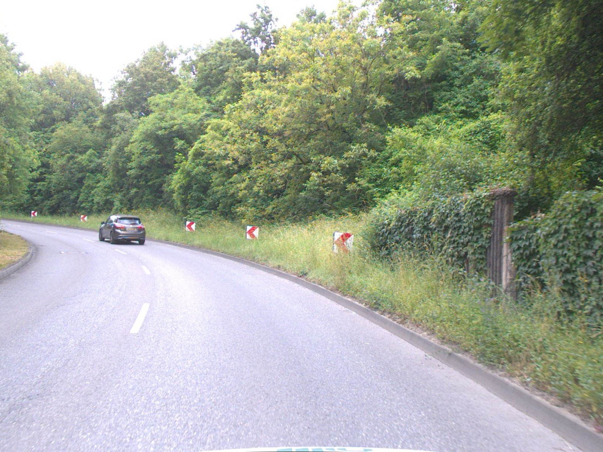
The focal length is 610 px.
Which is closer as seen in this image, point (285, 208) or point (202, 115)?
point (285, 208)

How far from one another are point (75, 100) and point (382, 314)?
210ft

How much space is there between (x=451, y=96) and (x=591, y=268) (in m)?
18.3

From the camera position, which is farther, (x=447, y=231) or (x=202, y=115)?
(x=202, y=115)

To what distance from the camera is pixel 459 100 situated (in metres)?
23.3

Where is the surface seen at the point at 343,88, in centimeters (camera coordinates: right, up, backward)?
(183, 578, -2681)

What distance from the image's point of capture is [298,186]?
2968 cm

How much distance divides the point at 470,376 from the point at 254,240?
15360mm

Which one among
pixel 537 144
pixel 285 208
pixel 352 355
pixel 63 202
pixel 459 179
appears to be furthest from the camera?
pixel 63 202

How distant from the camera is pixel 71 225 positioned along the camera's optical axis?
5049cm

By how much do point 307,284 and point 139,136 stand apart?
108ft

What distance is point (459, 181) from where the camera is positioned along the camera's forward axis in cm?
1091

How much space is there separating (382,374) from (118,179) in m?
48.2

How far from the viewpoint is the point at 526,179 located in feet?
33.5

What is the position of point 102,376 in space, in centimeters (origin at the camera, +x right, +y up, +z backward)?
(-201, -145, -613)

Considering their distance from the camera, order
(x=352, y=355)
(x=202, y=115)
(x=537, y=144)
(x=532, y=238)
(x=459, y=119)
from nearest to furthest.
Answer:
1. (x=352, y=355)
2. (x=532, y=238)
3. (x=537, y=144)
4. (x=459, y=119)
5. (x=202, y=115)

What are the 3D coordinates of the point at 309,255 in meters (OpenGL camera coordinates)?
(0.21, -0.73, -15.76)

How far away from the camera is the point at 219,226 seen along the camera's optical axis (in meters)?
33.7

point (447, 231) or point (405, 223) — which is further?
point (405, 223)

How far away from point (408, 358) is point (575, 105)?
4.85m

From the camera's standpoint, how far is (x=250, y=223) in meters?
30.5

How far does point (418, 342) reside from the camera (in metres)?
7.90

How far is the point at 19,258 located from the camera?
64.2 feet
